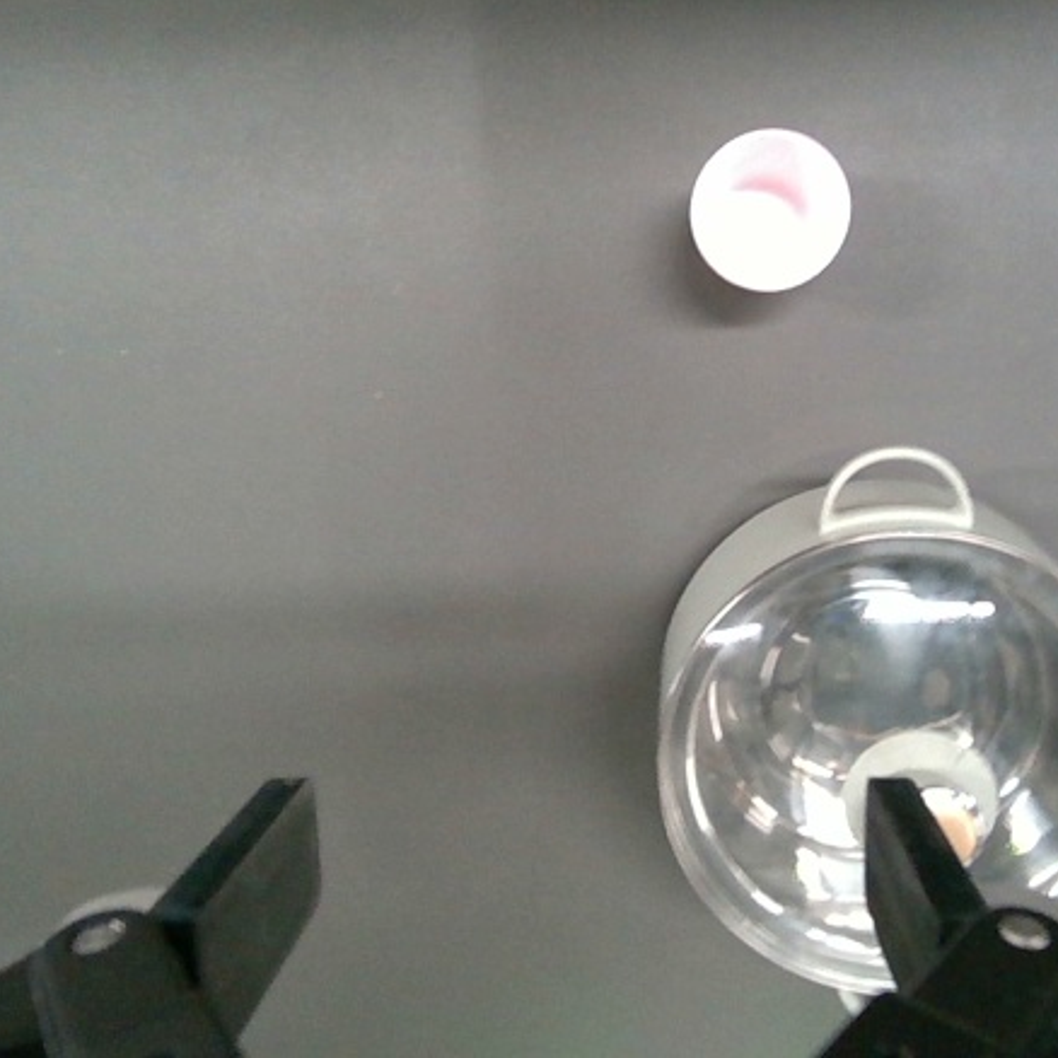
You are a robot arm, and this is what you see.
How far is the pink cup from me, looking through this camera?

524 mm

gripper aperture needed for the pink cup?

85 mm

